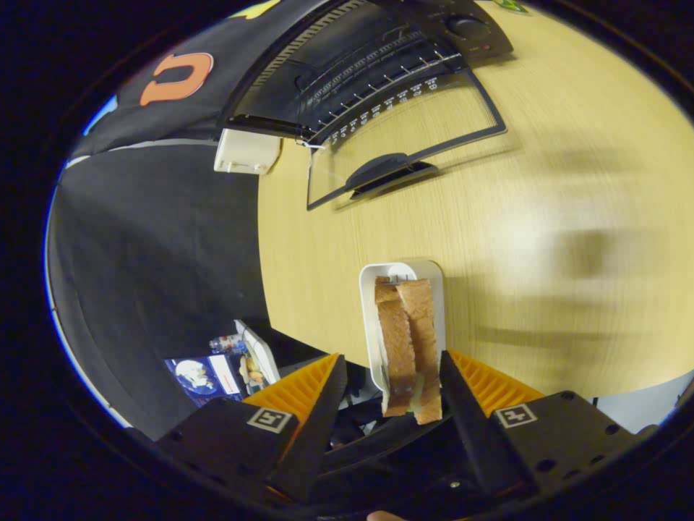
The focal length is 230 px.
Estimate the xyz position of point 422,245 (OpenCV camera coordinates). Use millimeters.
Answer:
(71, -17, 214)

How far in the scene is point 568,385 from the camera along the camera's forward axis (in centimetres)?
9.4

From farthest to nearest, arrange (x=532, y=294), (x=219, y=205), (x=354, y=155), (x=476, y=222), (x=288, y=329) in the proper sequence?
(x=219, y=205), (x=288, y=329), (x=354, y=155), (x=476, y=222), (x=532, y=294)

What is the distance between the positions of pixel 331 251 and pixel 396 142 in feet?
0.615

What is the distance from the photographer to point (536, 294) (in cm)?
13.1

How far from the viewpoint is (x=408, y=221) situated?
225 mm

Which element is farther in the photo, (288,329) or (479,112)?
(288,329)

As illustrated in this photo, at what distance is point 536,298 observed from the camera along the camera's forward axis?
0.431 ft

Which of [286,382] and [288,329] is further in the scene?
[288,329]

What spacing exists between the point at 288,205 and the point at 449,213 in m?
0.347

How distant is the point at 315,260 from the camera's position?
1.203 feet

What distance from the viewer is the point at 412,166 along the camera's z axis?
0.644ft

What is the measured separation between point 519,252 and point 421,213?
0.102m

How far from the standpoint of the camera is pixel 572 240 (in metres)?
0.105

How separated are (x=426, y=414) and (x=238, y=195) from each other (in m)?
0.958

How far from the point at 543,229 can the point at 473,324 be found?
111mm

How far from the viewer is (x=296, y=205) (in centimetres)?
42.0

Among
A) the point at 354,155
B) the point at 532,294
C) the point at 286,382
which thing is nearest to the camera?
the point at 286,382

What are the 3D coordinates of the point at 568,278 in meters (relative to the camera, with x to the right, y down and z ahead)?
(0.157, 0.015, 0.110)

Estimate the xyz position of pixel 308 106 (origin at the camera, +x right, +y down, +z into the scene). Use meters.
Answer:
(-0.073, -0.257, 0.266)

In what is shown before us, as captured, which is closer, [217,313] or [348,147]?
[348,147]

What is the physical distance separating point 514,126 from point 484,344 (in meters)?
0.224

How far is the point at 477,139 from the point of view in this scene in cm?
13.2
